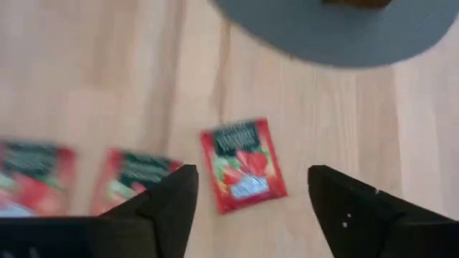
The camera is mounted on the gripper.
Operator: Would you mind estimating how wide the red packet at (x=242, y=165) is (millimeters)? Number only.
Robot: 62
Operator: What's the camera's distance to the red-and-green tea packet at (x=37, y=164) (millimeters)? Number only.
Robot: 188
